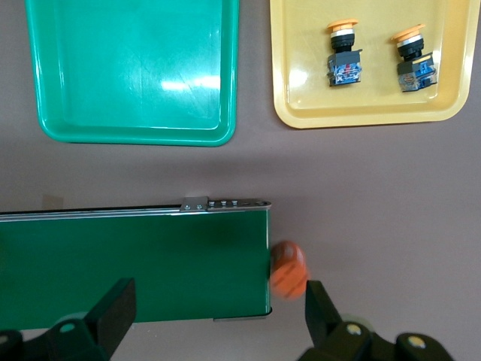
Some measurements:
[request] Starting at the middle of the photo, does the path to the orange-yellow cap @ (x=406, y=34) head away from or towards the right border?
A: away from
B: towards
[reply] B
[request] Would turning the camera left reduce the error in centring the green tray @ (x=132, y=71)?
A: yes
B: no
[reply] A
